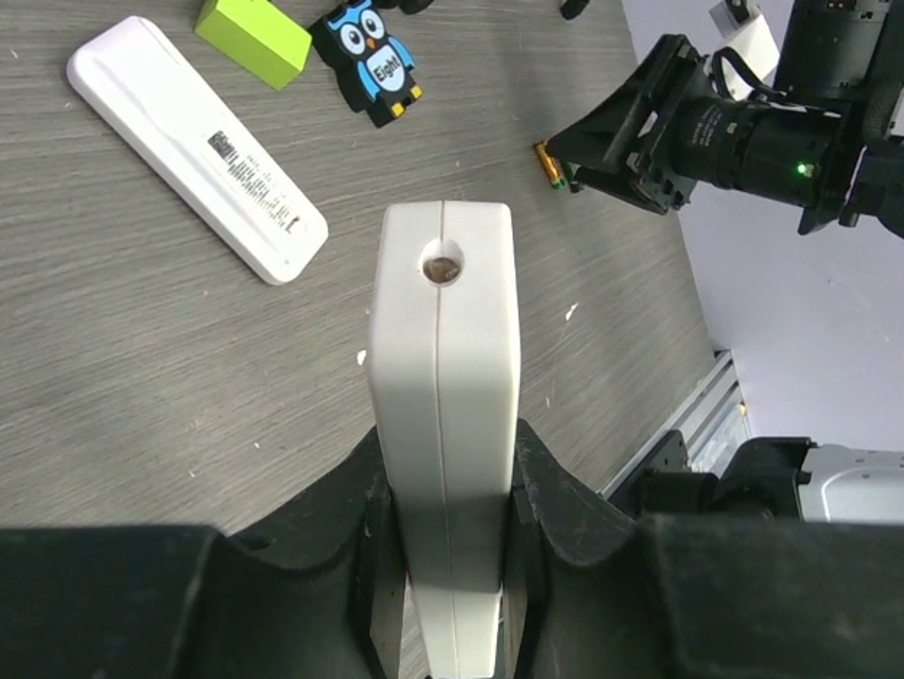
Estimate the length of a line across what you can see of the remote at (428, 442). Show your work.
True size ≈ 1.9 cm
Edge pixels: (380, 442), (514, 442)
Apparent size = 514 − 380 = 134 px
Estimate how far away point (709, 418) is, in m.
0.726
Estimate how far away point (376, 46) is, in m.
0.379
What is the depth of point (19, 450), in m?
0.237
